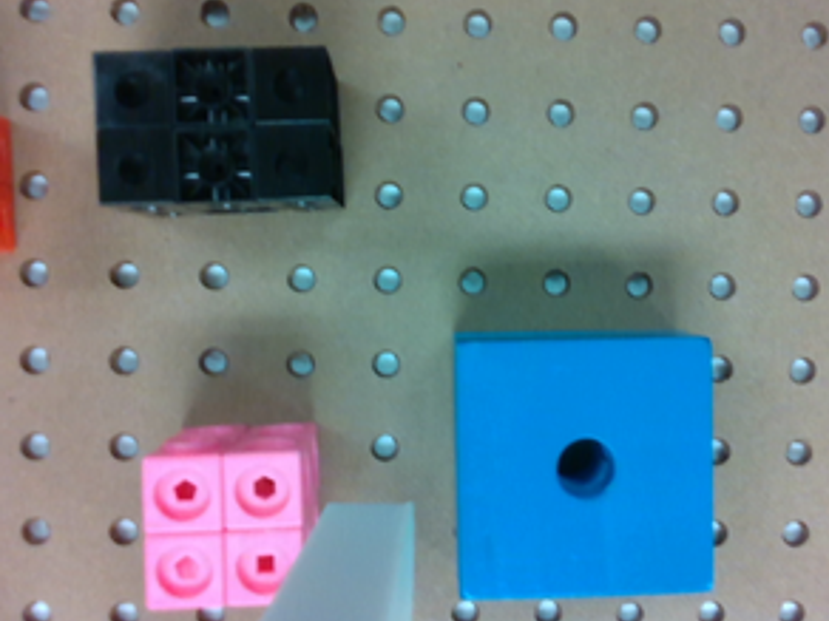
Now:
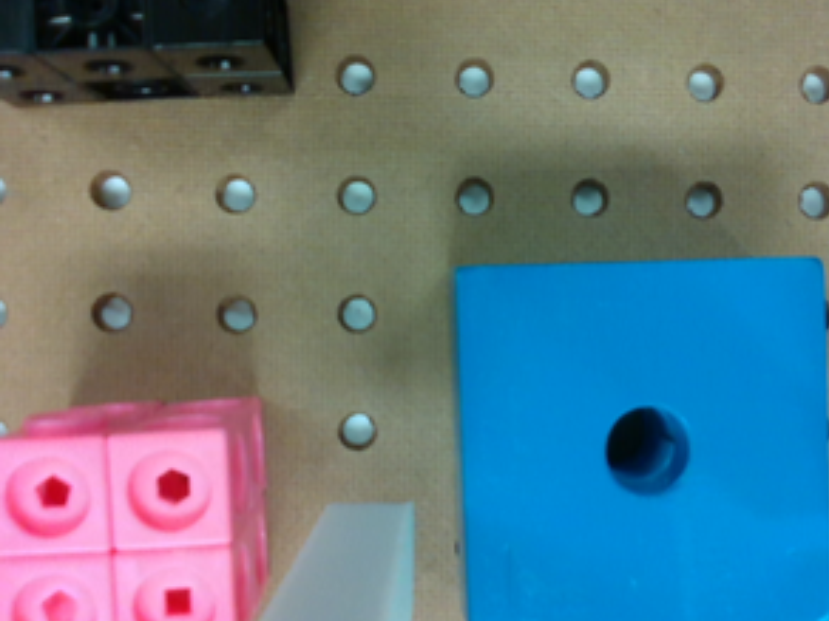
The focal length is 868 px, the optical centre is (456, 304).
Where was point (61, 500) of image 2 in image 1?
[190, 496]
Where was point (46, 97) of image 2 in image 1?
[172, 214]
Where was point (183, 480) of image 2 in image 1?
[270, 483]
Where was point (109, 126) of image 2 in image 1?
[213, 229]
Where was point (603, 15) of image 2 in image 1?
[567, 152]
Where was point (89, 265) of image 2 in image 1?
[198, 327]
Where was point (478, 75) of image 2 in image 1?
[477, 193]
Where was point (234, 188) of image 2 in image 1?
[300, 273]
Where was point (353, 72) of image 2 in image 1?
[387, 190]
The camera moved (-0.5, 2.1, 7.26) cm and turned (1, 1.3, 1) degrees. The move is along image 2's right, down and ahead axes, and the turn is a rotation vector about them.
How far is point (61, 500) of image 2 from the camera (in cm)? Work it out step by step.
In image 1: (190, 496)
Lens distortion: small
With the camera's turn undone = (190, 496) rotated by (-1, -1.3, -1) degrees = (171, 518)
Disparity in x = 171 - 61 = 110 px
Pixels from centre = 171 - 456 = -285 px
Depth = (focal length × move right - pixels from centre × move ahead) / disparity = (868 × (-0.5) - (-285) × 7.26) / 110 = (-434 - (-2069.1)) / 110 = 1635.1 / 110 = 14.9 cm
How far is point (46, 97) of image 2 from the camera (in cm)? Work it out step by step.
In image 1: (172, 214)
Lens distortion: small
With the camera's turn undone = (172, 214) rotated by (-1, -1.3, -1) degrees = (149, 234)
Disparity in y = 234 - 97 = 137 px
Pixels from centre = 234 - 304 = -70 px
Depth = (focal length × move down - pixels from centre × move ahead) / disparity = (868 × 2.1 - (-70) × 7.26) / 137 = (1822.8 - (-508.2)) / 137 = 2331 / 137 = 17.0 cm
